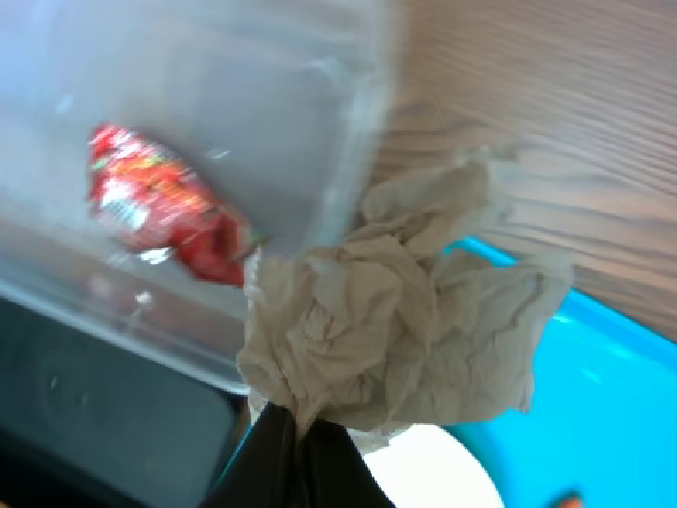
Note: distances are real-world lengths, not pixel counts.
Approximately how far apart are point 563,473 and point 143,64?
14.98 inches

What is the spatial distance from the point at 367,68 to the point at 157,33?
140mm

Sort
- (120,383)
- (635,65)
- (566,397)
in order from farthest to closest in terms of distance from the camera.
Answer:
1. (120,383)
2. (566,397)
3. (635,65)

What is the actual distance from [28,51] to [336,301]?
0.355 metres

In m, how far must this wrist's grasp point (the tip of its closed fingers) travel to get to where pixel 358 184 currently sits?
0.209

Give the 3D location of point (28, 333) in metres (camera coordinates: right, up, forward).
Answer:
(-0.253, -0.065, 0.353)

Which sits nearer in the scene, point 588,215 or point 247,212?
point 588,215

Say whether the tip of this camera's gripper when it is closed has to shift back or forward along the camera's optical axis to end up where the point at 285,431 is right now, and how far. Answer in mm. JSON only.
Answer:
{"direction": "back", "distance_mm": 19}

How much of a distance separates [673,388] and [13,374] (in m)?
0.477

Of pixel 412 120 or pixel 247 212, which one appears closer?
pixel 412 120

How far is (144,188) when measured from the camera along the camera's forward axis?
289 mm

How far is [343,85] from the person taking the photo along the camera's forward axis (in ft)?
0.907

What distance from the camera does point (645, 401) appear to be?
11.21 inches

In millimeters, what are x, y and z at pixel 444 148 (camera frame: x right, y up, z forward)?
(62, 62, 277)

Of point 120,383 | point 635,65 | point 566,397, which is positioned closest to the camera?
point 635,65

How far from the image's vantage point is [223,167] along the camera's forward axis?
0.980 feet

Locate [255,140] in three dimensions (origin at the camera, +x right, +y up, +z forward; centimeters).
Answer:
(-5.4, 7.3, 29.2)

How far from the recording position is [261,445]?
0.070 meters

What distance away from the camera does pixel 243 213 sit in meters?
0.302

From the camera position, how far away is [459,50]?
265mm

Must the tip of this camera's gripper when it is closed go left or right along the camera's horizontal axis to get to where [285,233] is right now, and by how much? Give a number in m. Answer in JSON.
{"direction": "left", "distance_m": 0.026}

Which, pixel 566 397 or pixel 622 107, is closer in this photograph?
pixel 622 107

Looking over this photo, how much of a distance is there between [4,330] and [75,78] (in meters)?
0.215

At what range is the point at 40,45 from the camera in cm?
30.2

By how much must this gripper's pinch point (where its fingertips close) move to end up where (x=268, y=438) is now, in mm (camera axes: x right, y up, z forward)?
(-2, 4, -22)

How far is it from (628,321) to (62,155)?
0.382 metres

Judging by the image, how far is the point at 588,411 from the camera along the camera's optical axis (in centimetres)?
29.1
